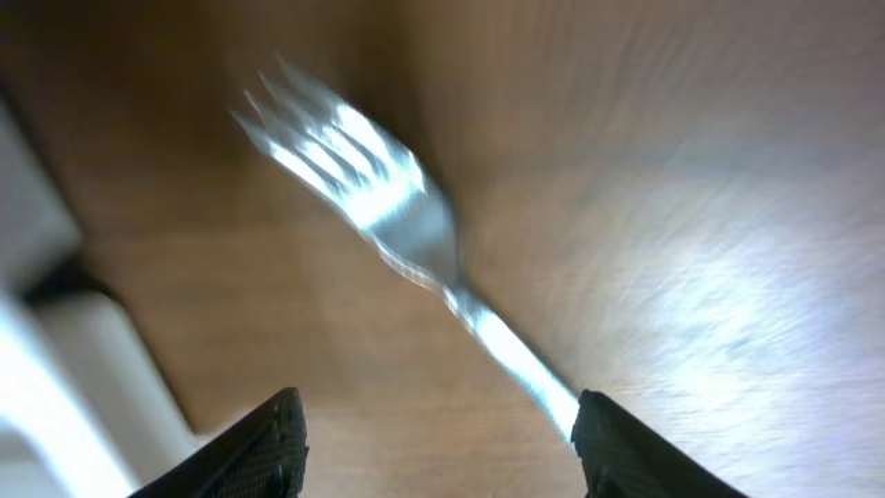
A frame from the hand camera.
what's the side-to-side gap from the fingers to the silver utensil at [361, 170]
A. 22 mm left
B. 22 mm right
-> A
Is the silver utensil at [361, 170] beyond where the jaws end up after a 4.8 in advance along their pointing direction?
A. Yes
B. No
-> B
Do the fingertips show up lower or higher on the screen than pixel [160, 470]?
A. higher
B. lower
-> A
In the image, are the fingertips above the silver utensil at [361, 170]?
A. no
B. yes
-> A
